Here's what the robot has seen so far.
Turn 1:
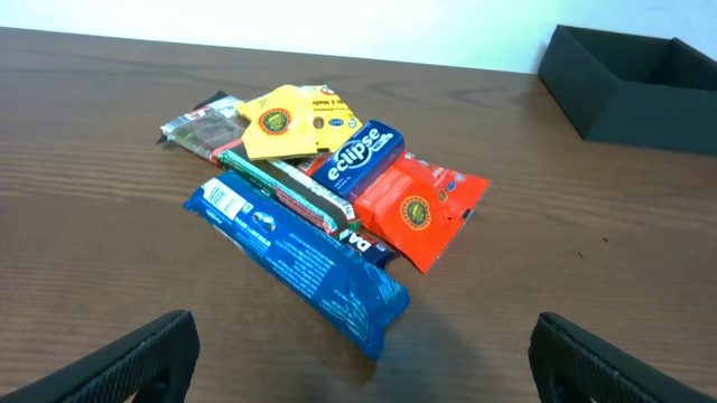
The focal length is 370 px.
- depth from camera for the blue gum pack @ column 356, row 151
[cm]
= 30
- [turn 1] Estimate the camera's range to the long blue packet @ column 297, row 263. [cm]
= 24
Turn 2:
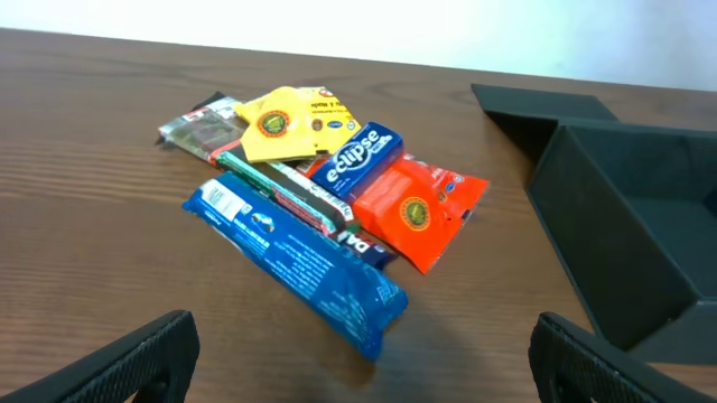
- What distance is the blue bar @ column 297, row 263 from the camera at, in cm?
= 24
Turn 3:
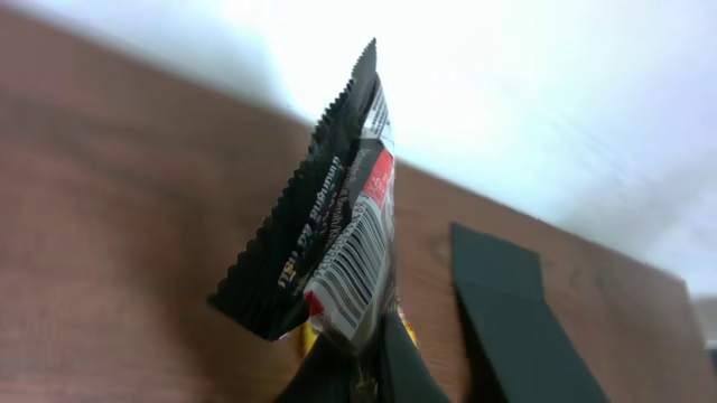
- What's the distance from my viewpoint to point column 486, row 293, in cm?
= 48
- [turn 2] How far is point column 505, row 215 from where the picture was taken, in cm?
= 34
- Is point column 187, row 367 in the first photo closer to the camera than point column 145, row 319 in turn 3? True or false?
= true
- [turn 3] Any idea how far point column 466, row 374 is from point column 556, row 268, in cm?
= 29
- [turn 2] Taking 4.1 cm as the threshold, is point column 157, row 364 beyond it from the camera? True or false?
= true
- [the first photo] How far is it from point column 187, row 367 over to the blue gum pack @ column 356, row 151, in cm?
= 23
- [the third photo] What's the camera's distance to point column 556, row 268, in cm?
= 61
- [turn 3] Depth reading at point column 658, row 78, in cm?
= 39
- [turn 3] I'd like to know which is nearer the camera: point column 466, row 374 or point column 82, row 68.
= point column 82, row 68
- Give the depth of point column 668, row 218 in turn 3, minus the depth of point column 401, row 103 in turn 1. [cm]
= 18
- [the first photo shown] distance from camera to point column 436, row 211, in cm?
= 30
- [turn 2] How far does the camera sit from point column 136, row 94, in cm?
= 44
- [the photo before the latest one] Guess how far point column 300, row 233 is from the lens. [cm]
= 25
